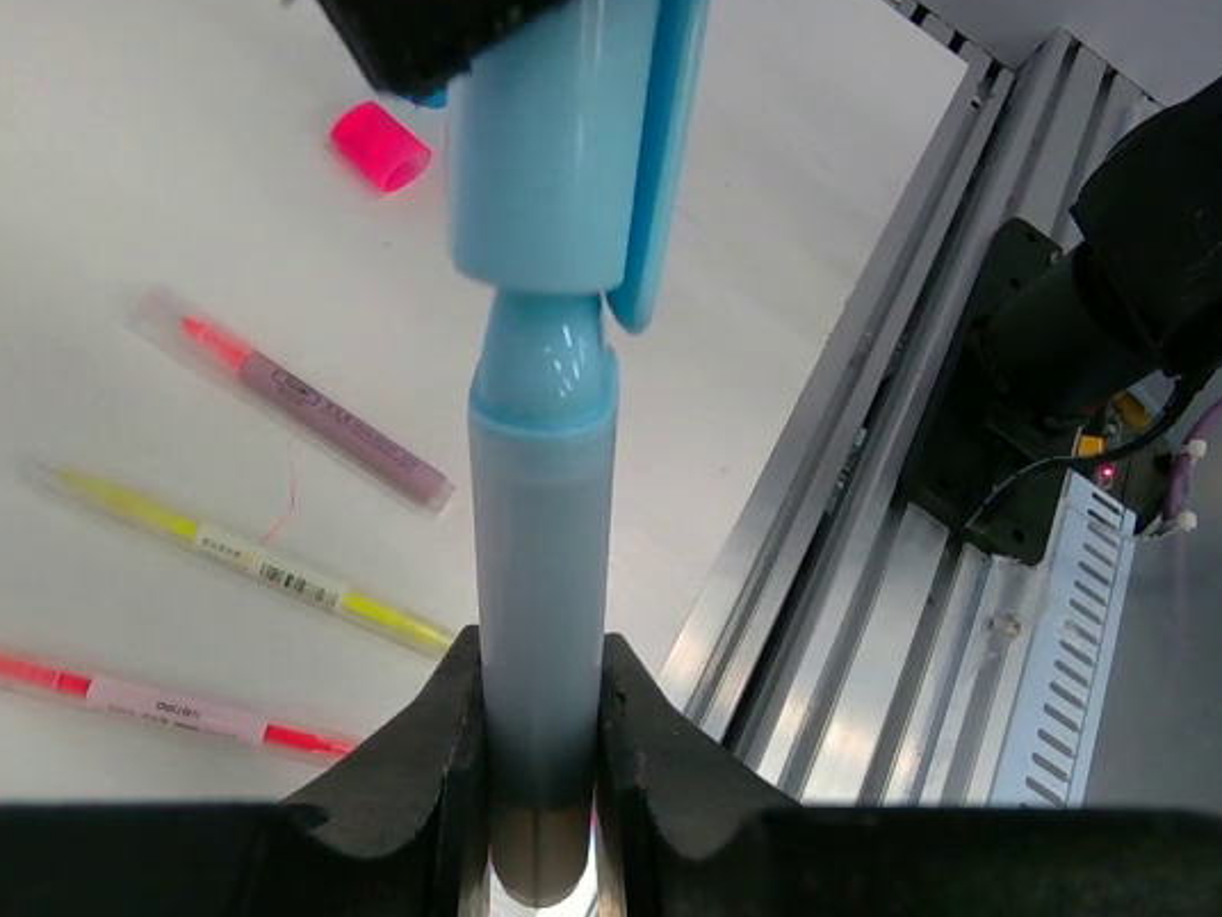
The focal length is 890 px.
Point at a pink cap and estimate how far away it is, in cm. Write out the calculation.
Pixel: (375, 144)
Endpoints: (344, 114), (413, 177)
Apparent span = √((413 - 344)² + (177 - 114)²) = 93 px
Physical span ≈ 3.4 cm
Distance = focal length · physical span / apparent span = 890 · 3.4 / 93 = 32.5 cm
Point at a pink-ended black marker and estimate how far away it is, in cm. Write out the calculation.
Pixel: (167, 322)
Endpoints: (140, 304), (451, 495)
Apparent span = √((451 - 140)² + (495 - 304)²) = 365 px
Physical span ≈ 12.2 cm
Distance = focal length · physical span / apparent span = 890 · 12.2 / 365 = 29.7 cm
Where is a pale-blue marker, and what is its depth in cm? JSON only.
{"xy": [568, 117], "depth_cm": 6.7}
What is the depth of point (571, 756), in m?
0.111
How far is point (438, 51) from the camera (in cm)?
5.6
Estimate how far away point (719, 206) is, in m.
0.406
